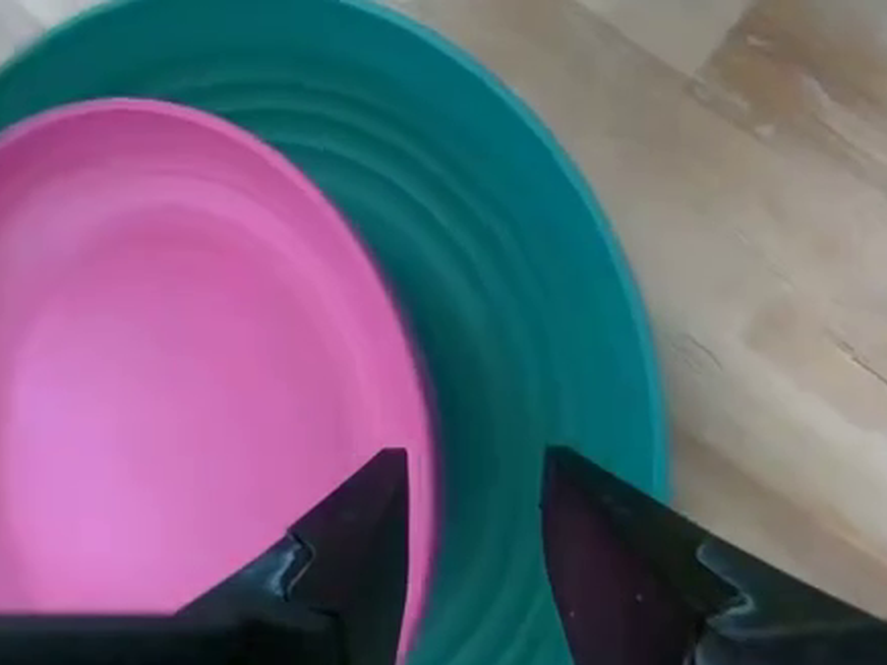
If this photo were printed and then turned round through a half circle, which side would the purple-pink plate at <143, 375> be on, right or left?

right

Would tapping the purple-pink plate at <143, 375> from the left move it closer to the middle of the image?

yes

